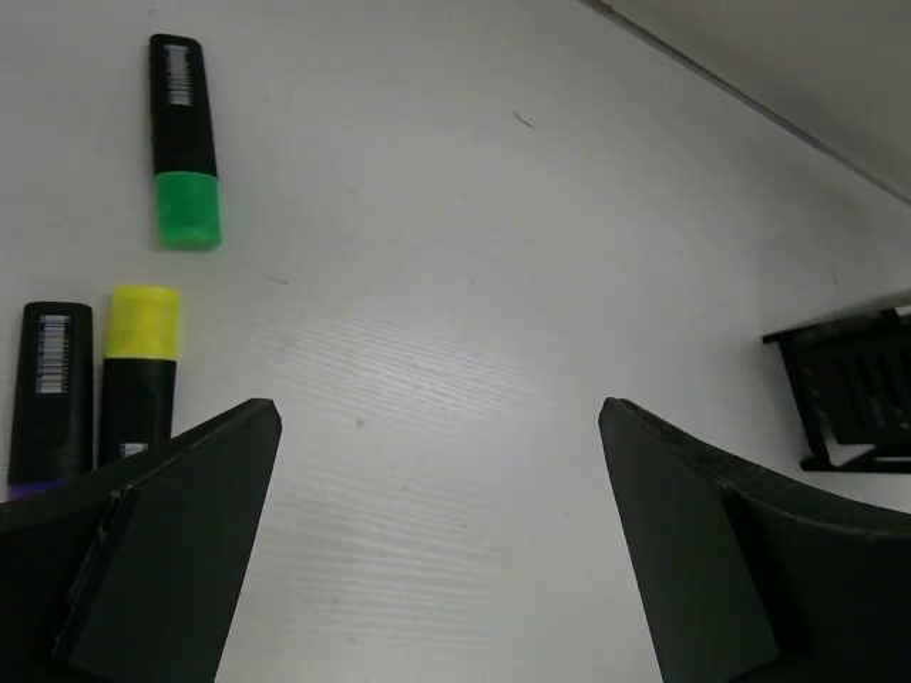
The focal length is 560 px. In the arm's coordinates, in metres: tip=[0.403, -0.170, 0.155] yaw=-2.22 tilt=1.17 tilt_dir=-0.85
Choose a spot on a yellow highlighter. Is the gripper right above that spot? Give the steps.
Yellow highlighter: at (144, 323)
Spot straight below the gripper: (324, 444)
Offset right in the image ≈ -0.083 m
Offset up in the image ≈ 0.048 m
Image right, in the arm's axes = (cos(yaw), sin(yaw)) = (cos(-2.22), sin(-2.22)) = (-0.605, -0.797)
Image up, in the arm's axes = (-sin(yaw), cos(yaw)) = (0.797, -0.605)
Move = offset right × image right + offset up × image up = -0.083 × (-0.605, -0.797) + 0.048 × (0.797, -0.605) = (0.088, 0.037) m
Target = tip + move = (0.403, -0.170) + (0.088, 0.037) = (0.491, -0.133) m
Length of the move = √(0.088² + 0.037²) = 0.095 m
Lined up (within 0.02 m)? 0.095 ≥ 0.02, so no
